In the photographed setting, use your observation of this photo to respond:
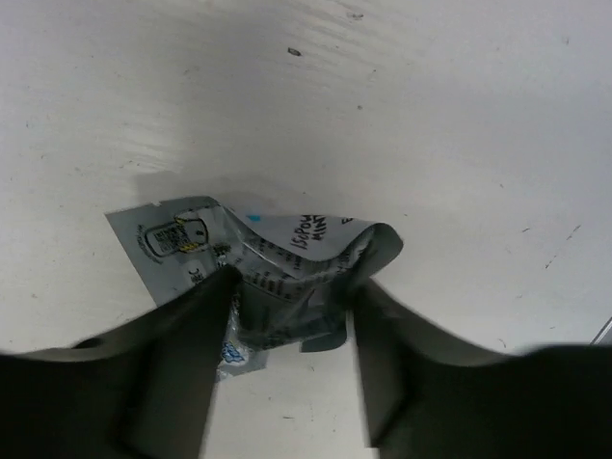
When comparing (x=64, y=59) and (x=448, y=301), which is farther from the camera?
(x=448, y=301)

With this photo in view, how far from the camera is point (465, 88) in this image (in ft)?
0.42

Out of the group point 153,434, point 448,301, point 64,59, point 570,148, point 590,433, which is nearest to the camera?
point 590,433

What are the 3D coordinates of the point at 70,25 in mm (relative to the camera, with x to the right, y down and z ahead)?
(-67, -58, 108)

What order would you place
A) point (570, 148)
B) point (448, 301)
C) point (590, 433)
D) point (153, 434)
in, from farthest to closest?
point (448, 301)
point (570, 148)
point (153, 434)
point (590, 433)

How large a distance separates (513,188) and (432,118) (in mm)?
47

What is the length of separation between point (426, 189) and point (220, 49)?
0.288 feet

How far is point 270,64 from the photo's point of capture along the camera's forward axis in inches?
4.67

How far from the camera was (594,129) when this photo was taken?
0.14m

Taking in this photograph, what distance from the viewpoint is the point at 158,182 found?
131 millimetres

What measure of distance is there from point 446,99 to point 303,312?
0.09 metres

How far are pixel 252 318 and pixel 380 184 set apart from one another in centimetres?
6.8

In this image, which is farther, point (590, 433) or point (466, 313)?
point (466, 313)

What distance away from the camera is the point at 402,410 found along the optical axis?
64 millimetres

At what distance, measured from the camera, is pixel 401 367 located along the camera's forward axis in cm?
6.4

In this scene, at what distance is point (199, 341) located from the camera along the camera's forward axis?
3.81 inches

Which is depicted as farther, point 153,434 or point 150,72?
point 150,72

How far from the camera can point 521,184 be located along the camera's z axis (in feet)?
0.49

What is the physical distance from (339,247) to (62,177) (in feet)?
0.32

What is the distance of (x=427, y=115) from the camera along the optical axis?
0.13 metres

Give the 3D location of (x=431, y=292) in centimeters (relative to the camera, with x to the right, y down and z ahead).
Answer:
(5.6, 2.8, 16.8)

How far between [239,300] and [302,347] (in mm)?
47

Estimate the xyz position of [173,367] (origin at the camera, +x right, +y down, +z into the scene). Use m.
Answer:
(-0.028, 0.029, 0.079)
